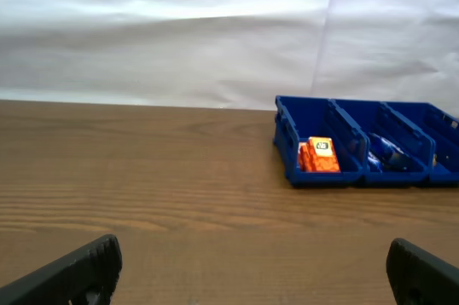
How big is the sideways gap from the hand to the blue tray near 340,120, and which way?
A) 122 millimetres to the right
B) 122 millimetres to the left
A

I need the approach-axis distance from the fingertips to the blue tray near 340,120.
A) 345 millimetres
B) 3319 millimetres
C) 1560 millimetres
D) 733 millimetres
A

